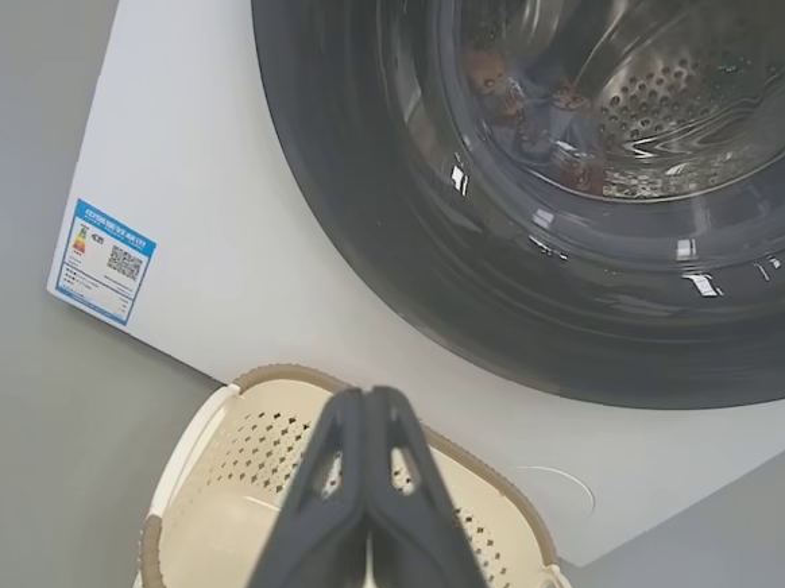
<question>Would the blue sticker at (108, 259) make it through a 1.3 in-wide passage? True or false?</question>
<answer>False</answer>
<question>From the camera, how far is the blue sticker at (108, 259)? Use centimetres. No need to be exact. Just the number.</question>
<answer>53</answer>
